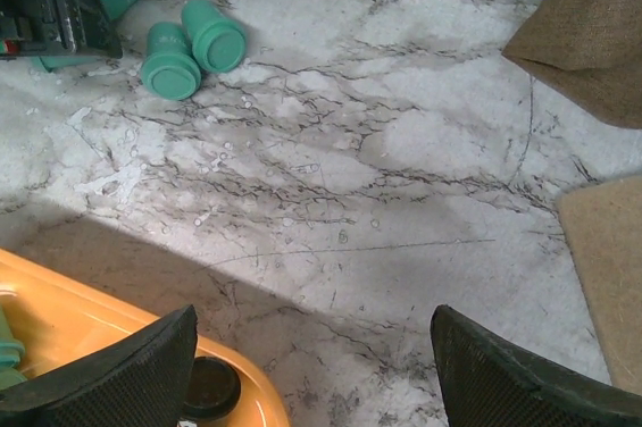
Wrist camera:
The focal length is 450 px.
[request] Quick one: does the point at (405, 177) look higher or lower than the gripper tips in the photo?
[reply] higher
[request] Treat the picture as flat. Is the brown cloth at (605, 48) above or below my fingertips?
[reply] above
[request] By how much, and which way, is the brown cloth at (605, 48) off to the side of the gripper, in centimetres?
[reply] 15.2 centimetres to the right
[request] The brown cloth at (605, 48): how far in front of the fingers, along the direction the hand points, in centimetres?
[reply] 15.2 centimetres
